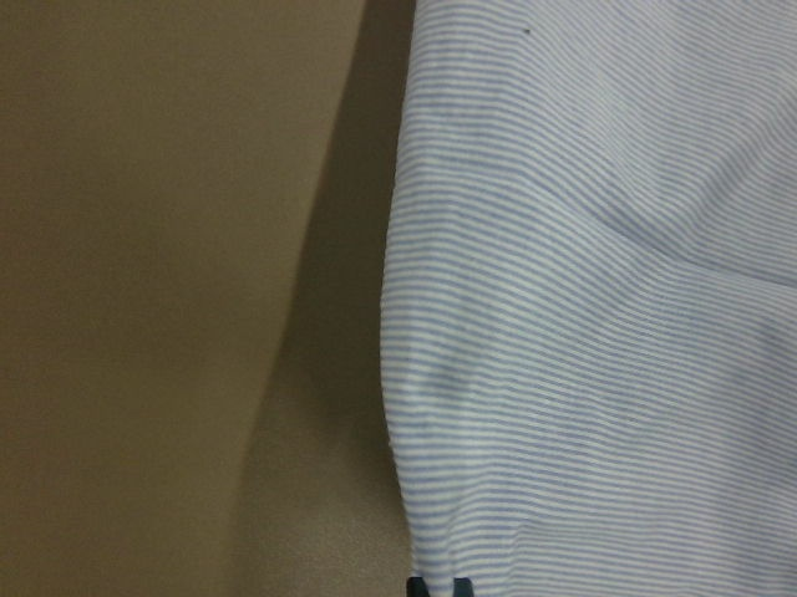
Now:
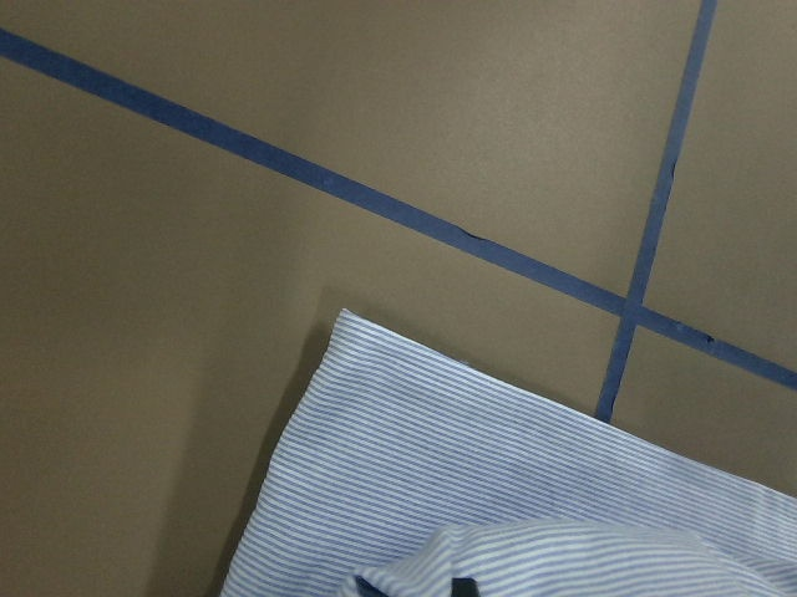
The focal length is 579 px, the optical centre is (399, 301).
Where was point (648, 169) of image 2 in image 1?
out of view
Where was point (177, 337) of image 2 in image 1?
out of view
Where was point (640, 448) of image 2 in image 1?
out of view
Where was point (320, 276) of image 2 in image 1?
out of view
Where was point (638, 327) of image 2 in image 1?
out of view
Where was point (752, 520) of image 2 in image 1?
out of view
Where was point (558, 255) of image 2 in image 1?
out of view
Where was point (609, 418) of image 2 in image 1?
out of view
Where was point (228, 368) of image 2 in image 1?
out of view
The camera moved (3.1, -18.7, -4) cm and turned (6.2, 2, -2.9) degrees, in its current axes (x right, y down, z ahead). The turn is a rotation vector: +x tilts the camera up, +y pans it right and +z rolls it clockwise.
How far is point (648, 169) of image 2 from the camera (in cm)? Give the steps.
Same point in image 1: out of view, so can't triangulate
Depth by eye ≈ 30.0 cm
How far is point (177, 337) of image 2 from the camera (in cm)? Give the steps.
Same point in image 1: out of view, so can't triangulate
Depth by eye ≈ 23.0 cm
